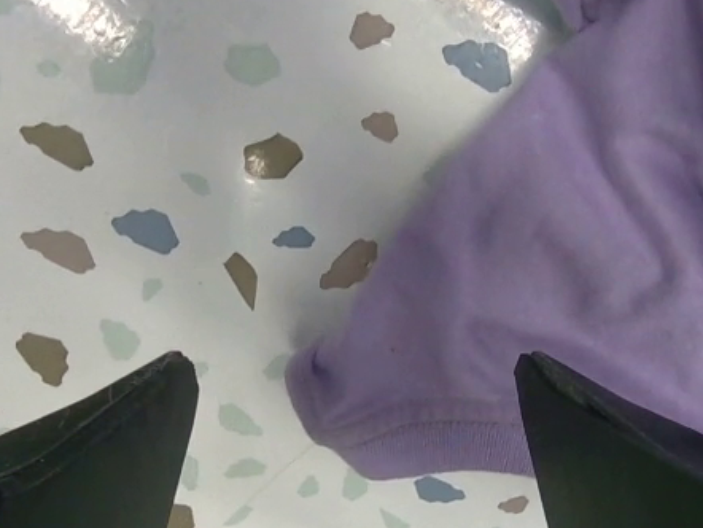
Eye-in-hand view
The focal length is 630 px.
Is the shirt at pixel <665, 218> less than 400 mm from the camera?
Answer: Yes.
If you stretched a string from the shirt at pixel <665, 218> straight to the surface at <357, 35>, how long would it be? In mm, please. A rough figure will do. Use a full sentence.
Answer: The segment joining the shirt at pixel <665, 218> and the surface at <357, 35> has a length of 91 mm.
For this image, determine the depth of the surface at <121, 3>. In mm, please. A rough figure will do. Use a full sentence.
Answer: From the lens, the surface at <121, 3> is about 157 mm away.
Please report the distance between the lens and the surface at <574, 228>. In mm, please. A rough figure will do. Use a full sentence.
Answer: By my estimate, the surface at <574, 228> is 172 mm from the camera.
Using depth, how far is the surface at <288, 88> from the surface at <477, 16>? In mm, please. A rough figure will do. Use a full sentence.
Answer: The 3D distance between the surface at <288, 88> and the surface at <477, 16> comes to 52 mm.
Need depth of the surface at <455, 96> from the camera. In mm, please. A rough figure will do. Use a full sentence.
Answer: The depth at the surface at <455, 96> is 168 mm.
I need the actual distance from the surface at <455, 96> to the surface at <574, 228>, not the on-screen one. In mm, please. A rough figure will do. Use a full sentence.
Answer: The surface at <455, 96> and the surface at <574, 228> sit about 49 mm from each other.
